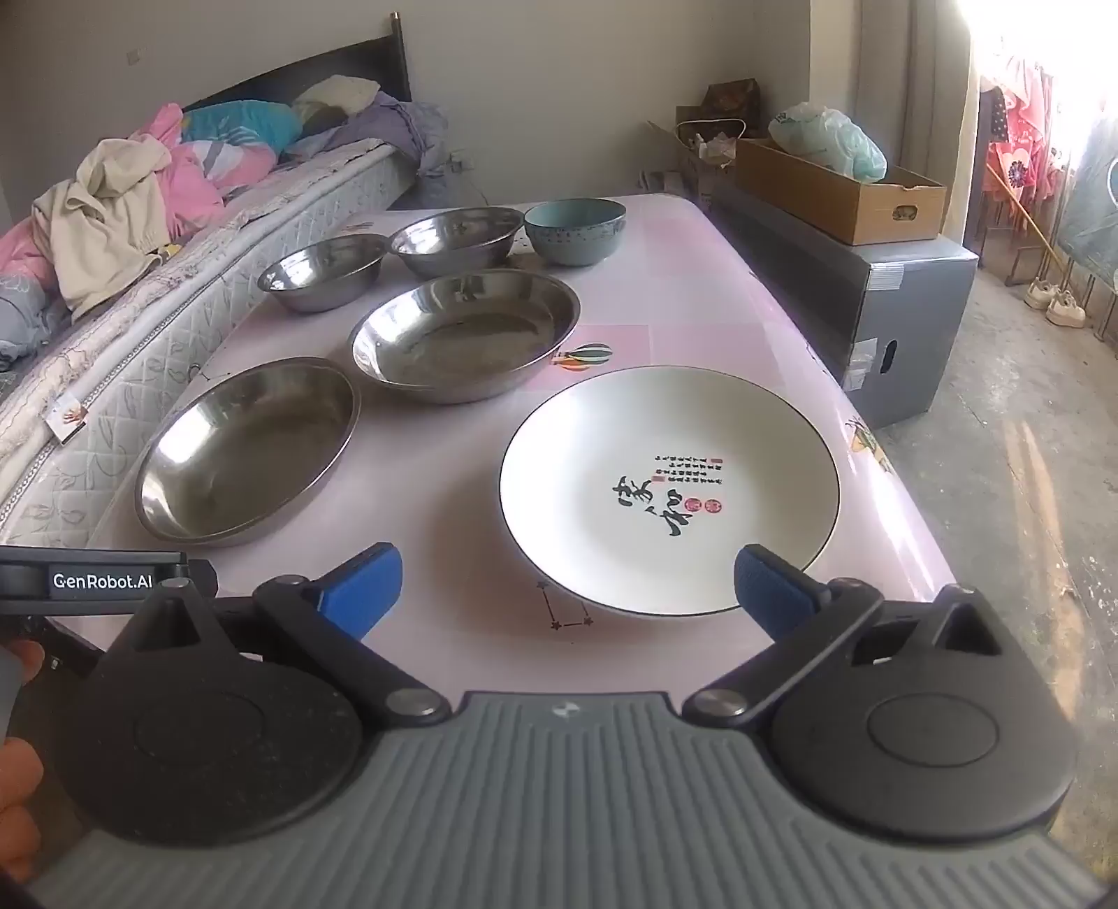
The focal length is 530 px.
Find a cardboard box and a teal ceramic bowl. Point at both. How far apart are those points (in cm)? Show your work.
Cardboard box: pixel (902, 206), depth ~ 76.4 cm
Teal ceramic bowl: pixel (568, 231), depth ~ 51.1 cm
Difference across the image ~ 65.7 cm
Depth difference = 76.4 - 51.1 = 25.3 cm
Distance = sqrt(difference across the image**2 + depth difference**2) = sqrt(65.7**2 + 25.3**2) = 70.4 cm
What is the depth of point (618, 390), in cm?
34.2
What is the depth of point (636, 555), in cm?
26.3
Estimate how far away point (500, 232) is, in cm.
62.6
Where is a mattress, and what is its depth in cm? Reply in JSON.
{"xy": [192, 308], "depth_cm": 73.7}
